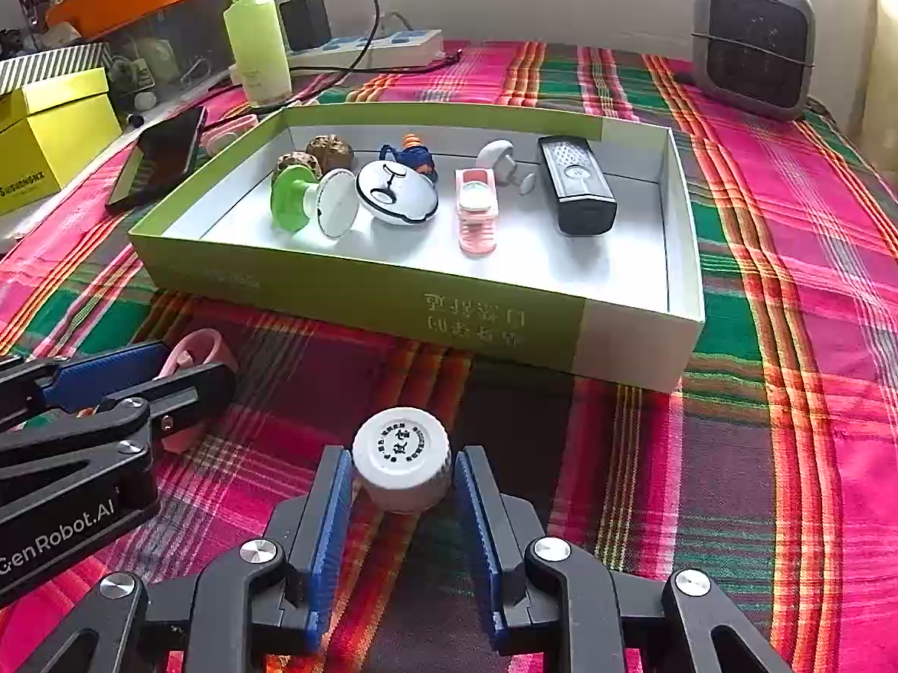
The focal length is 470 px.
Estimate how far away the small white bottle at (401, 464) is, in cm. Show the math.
Real span ≈ 2.9 cm
Endpoints: (401, 406), (401, 514)
Span in the image = 514 − 406 = 108 px
Distance = focal length × real span / span in the image = 470 × 2.9 / 108 = 12.6 cm
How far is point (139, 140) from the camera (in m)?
0.38
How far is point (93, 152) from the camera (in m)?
0.44
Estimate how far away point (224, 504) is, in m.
0.14
